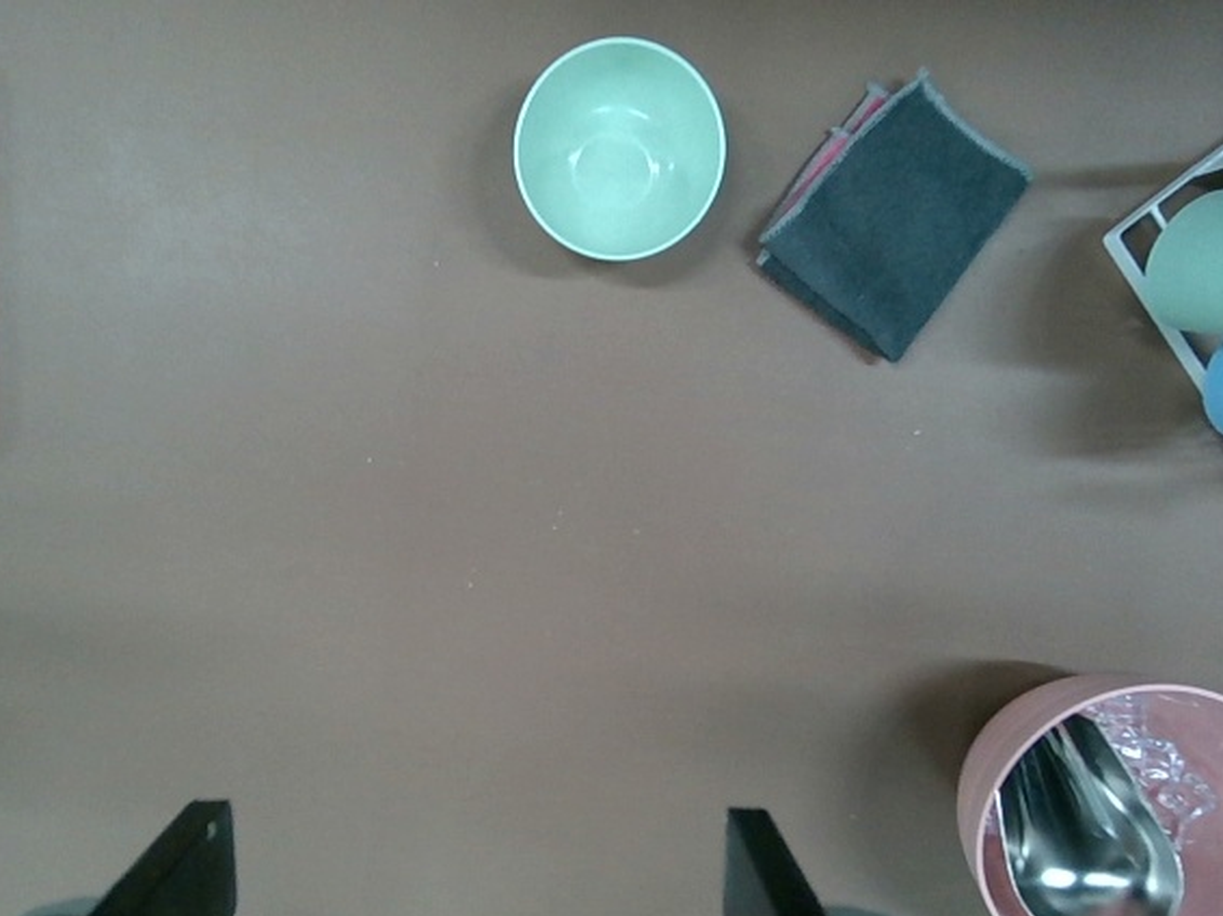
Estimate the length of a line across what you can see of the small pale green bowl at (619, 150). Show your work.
Real span: about 12.1 cm
Opposite edges: (515, 149), (724, 149)
Span in the image = 724 - 515 = 209 px
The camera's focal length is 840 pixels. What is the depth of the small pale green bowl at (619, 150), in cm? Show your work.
Depth = focal length * real span / span in the image = 840 * 12.1 / 209 = 48.6 cm
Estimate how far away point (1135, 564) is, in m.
0.571
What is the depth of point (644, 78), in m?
0.485
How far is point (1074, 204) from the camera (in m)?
0.529
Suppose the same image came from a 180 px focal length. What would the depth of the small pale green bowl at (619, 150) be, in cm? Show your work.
Depth = focal length * real span / span in the image = 180 * 12.1 / 209 = 10.4 cm
